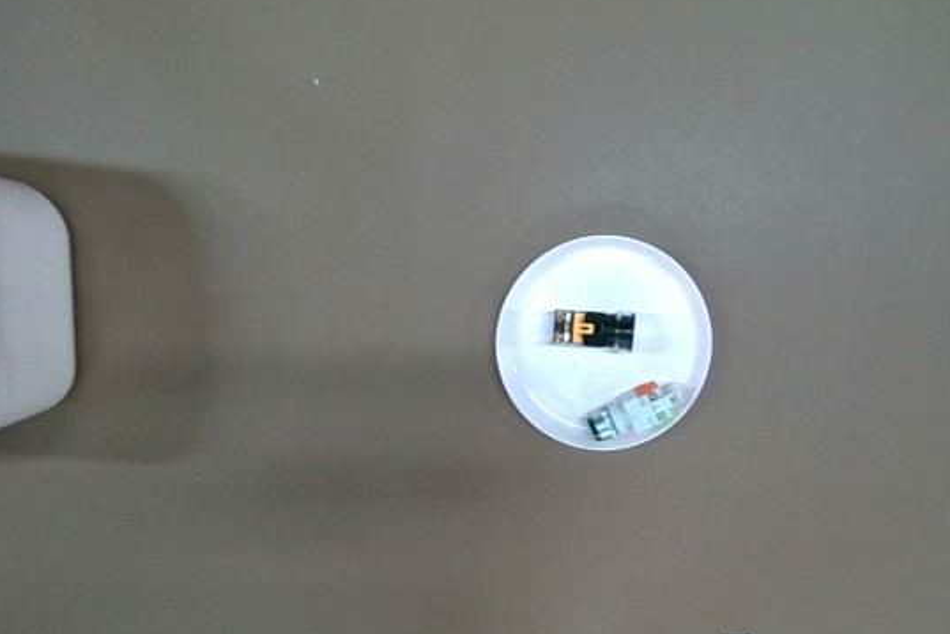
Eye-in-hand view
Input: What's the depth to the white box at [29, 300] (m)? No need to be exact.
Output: 0.53
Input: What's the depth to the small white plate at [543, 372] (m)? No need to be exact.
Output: 0.60
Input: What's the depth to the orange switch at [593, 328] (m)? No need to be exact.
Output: 0.57
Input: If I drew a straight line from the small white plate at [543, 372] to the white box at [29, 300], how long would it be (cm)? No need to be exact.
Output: 41
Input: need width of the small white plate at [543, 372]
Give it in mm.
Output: 186
